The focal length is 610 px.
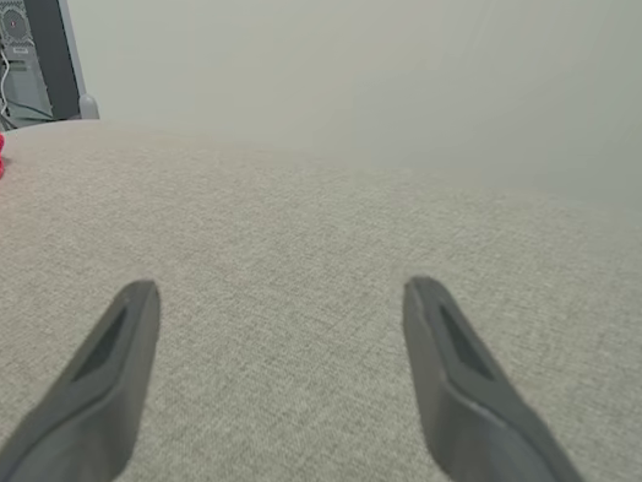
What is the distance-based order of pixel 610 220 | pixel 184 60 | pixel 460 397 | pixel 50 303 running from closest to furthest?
pixel 460 397
pixel 50 303
pixel 610 220
pixel 184 60

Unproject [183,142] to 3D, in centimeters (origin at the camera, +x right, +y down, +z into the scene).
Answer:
(-9.5, -6.7, 40.9)

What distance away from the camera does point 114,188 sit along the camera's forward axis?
0.323m

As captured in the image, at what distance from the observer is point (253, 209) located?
0.963ft

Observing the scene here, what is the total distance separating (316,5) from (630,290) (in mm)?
546

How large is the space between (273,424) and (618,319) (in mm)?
119

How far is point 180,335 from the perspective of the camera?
0.199m

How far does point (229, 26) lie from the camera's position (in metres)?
0.764

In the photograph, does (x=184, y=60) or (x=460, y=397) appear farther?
(x=184, y=60)

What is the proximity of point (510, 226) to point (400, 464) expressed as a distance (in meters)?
0.152

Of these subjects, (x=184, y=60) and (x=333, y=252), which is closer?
(x=333, y=252)

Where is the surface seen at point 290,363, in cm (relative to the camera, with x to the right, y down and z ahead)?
(-0.9, 3.7, 18.5)

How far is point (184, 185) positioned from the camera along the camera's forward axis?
32.6 cm

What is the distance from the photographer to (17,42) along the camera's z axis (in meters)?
1.518

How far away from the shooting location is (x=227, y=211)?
291 mm

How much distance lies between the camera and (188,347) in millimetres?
193

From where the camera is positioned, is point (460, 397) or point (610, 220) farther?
point (610, 220)

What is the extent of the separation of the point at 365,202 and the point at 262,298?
10.2cm

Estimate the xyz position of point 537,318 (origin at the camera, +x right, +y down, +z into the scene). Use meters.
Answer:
(0.070, 0.025, 0.206)

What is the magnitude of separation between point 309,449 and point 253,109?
0.692 m

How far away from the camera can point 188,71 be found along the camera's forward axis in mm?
845

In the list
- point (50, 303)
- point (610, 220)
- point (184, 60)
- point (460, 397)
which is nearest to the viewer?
point (460, 397)

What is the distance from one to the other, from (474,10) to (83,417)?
58.4 cm
